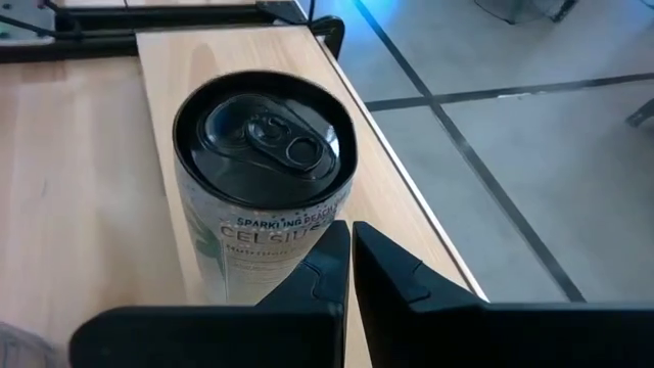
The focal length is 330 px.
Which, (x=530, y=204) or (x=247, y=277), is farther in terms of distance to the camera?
(x=530, y=204)

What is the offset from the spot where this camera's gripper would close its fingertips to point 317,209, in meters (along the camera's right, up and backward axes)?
(-0.013, 0.009, -0.005)

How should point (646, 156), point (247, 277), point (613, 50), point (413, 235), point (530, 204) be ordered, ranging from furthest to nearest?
point (613, 50) → point (646, 156) → point (530, 204) → point (413, 235) → point (247, 277)

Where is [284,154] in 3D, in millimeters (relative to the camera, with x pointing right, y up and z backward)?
(-14, 9, -118)

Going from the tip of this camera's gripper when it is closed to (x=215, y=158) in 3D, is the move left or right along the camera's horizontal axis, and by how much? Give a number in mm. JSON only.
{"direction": "left", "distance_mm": 48}

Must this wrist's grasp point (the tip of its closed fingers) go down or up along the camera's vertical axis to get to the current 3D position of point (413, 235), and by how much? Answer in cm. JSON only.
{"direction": "down", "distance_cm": 2.6}

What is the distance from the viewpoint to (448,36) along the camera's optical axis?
234.4cm

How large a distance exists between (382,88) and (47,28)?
5.439 feet

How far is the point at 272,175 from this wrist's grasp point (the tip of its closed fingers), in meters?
0.035

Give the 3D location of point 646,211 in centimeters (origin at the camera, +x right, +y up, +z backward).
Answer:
(164.1, -15.4, -167.9)

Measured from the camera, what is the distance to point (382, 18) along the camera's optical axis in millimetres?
2309

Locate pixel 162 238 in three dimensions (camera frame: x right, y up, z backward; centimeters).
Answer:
(-13.4, -4.8, -27.5)

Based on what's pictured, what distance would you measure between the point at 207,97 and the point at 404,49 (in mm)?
2231

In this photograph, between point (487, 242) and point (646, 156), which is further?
point (646, 156)

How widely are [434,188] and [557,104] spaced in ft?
4.198

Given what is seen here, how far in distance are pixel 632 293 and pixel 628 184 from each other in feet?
2.325

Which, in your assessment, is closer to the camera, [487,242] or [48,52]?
[48,52]

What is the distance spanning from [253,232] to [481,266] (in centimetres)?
139.4

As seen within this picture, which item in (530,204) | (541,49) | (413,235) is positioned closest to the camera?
(413,235)

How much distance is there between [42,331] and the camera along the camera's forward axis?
0.222m

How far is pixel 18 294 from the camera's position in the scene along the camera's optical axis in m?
0.232

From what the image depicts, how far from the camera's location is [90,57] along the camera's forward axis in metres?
0.374

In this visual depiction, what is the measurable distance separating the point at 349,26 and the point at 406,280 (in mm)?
2357

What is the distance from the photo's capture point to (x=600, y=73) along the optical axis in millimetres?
2467

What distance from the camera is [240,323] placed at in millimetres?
34

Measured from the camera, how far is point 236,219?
0.110 metres

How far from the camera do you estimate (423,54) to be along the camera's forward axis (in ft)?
7.011
